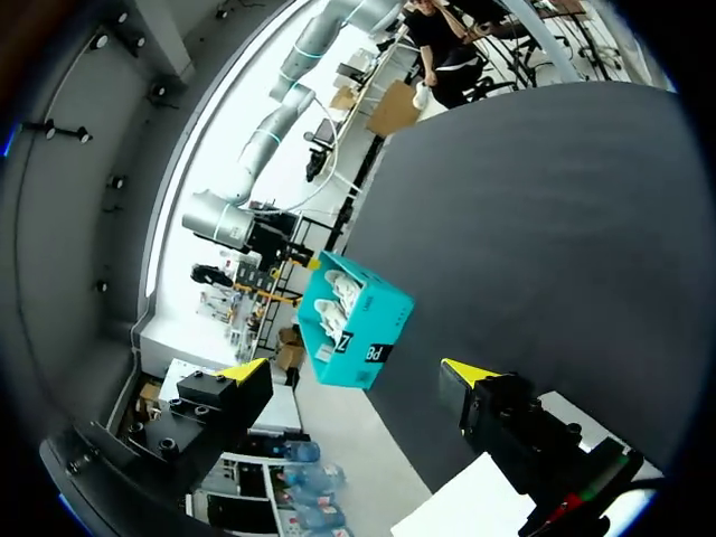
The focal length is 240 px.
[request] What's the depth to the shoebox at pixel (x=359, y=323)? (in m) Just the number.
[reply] 0.53
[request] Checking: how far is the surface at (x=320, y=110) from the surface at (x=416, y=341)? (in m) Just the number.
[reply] 3.50
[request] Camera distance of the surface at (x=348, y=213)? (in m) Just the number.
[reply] 3.40
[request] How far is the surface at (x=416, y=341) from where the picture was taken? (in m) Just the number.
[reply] 0.53
